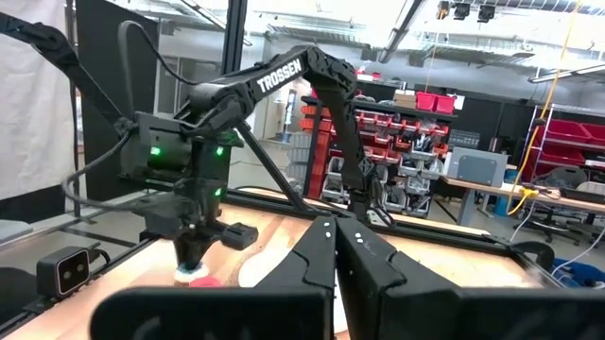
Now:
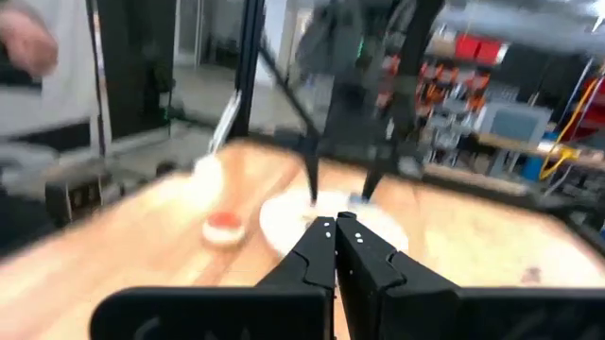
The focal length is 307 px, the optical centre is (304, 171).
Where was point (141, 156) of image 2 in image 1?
[117, 217]
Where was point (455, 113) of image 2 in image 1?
[422, 161]
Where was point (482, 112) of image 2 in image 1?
[447, 159]
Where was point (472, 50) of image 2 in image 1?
[430, 105]
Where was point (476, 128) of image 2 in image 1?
[444, 174]
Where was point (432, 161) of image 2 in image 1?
[407, 205]
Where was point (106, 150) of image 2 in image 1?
[81, 212]
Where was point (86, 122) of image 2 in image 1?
[60, 184]
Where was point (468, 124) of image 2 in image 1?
[436, 170]
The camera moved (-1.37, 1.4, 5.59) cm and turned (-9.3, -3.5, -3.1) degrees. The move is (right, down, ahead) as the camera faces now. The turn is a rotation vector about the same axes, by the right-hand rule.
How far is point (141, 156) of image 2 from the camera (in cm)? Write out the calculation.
Match in image 1: (117, 217)
Lens distortion: small
Corrected for the turn = (117, 217) rotated by (9.3, 3.5, 3.1) degrees = (142, 157)
Disparity in x = 142 - 141 = 1 px, too small to triangulate
Estimated depth ≈ 263.3 cm
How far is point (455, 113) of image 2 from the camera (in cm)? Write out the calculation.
Match in image 1: (422, 161)
Lens distortion: small
Corrected for the turn = (422, 161) rotated by (9.3, 3.5, 3.1) degrees = (448, 117)
Disparity in x = 448 - 455 = -7 px, too small to triangulate
Estimated depth ≈ 200.4 cm
